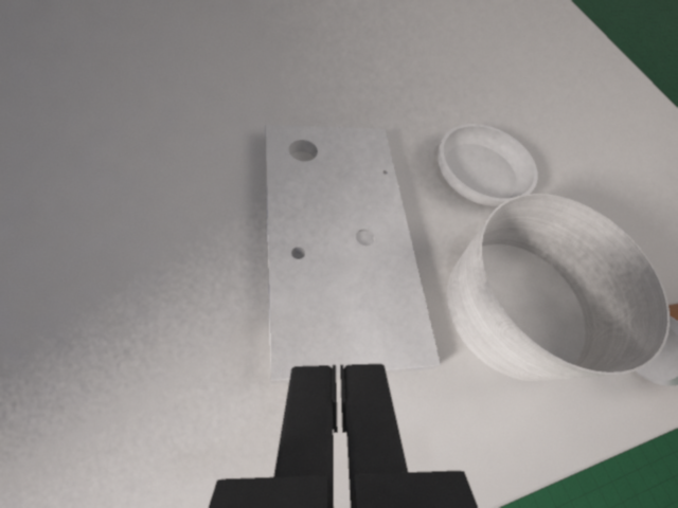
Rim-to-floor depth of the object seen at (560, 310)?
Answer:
Roughly 6.0 cm.
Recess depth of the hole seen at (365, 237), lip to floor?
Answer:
Roughly 0.3 cm.
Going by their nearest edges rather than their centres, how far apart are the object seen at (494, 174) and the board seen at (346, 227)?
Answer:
Roughly 4.3 cm.
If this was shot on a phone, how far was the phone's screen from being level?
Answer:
Roughly 29 degrees.
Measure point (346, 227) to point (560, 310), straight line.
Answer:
Roughly 18.1 cm.
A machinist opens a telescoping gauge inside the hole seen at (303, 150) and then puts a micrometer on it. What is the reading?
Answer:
Roughly 2.5 cm.
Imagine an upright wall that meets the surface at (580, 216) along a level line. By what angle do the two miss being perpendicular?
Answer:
Roughly 85 degrees.
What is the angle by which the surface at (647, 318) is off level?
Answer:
Roughly 85 degrees.
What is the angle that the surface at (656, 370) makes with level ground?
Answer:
Roughly 90 degrees.
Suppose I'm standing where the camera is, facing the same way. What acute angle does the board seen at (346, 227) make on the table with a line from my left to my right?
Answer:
Roughly 84 degrees.
